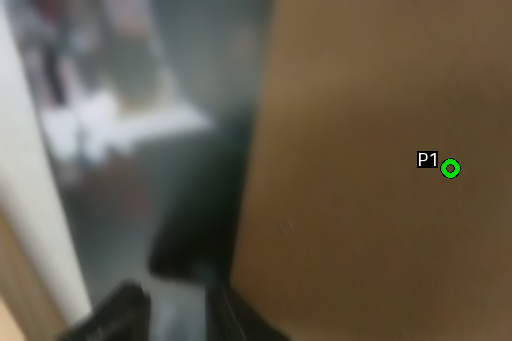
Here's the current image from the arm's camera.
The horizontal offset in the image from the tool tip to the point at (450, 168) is 3in right.
